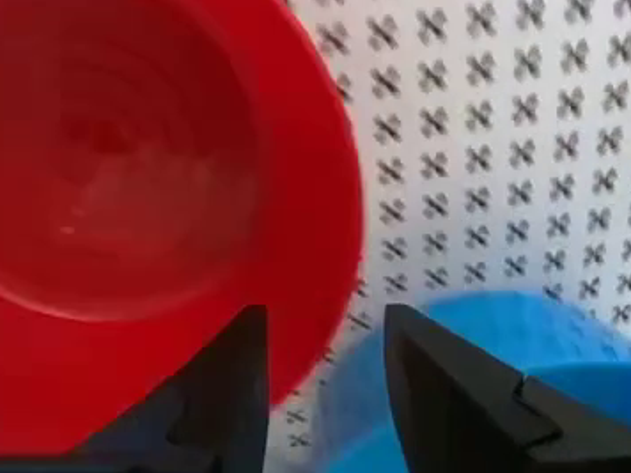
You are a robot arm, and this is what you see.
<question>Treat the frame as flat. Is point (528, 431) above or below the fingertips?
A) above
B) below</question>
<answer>B)</answer>
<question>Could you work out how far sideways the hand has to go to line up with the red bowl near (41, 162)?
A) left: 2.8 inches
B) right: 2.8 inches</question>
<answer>A)</answer>
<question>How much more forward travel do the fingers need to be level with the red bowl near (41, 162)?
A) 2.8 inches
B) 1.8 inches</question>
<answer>B)</answer>
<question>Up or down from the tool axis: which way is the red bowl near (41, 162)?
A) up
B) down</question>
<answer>A)</answer>
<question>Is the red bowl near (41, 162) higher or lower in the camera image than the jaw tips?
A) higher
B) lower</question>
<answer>A)</answer>
